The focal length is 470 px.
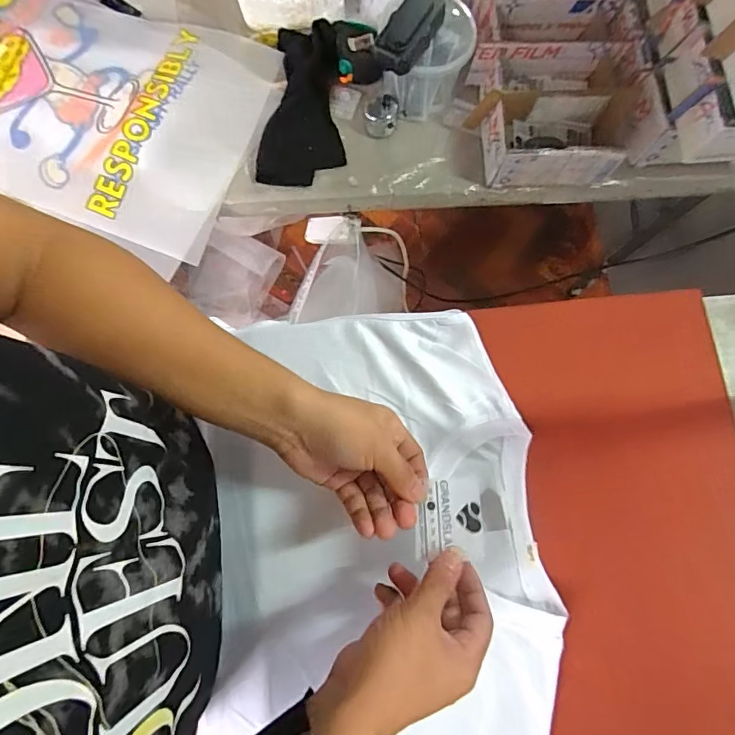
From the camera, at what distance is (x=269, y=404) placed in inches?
13.27

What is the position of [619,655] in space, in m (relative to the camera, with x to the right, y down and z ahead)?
(0.213, 0.242, 0.399)

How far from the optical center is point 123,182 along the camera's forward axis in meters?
0.604

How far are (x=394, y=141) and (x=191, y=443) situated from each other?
491 mm

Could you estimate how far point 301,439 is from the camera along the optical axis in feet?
1.130

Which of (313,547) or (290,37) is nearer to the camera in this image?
(313,547)

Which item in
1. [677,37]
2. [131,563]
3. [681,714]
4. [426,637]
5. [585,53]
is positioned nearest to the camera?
[131,563]

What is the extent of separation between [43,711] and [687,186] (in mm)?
849

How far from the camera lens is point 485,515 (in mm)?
419

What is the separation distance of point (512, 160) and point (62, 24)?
2.176ft

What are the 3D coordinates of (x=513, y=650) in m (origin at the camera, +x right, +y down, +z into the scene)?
(0.121, 0.235, 0.392)

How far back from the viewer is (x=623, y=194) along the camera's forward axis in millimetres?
679

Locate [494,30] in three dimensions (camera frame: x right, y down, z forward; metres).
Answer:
(0.170, -0.451, 0.628)

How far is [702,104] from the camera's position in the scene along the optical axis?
1.727 feet

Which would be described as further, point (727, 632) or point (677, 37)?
point (677, 37)

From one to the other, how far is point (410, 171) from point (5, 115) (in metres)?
0.546

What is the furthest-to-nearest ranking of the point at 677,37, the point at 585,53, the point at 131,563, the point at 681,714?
the point at 585,53, the point at 677,37, the point at 681,714, the point at 131,563

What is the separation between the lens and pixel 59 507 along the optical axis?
0.724 ft

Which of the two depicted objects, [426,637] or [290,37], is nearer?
[426,637]

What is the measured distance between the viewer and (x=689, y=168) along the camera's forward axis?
2.136ft

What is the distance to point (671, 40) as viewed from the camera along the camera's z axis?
0.558 metres

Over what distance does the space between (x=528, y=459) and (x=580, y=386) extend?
8.9 centimetres

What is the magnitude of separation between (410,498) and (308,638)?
0.525ft
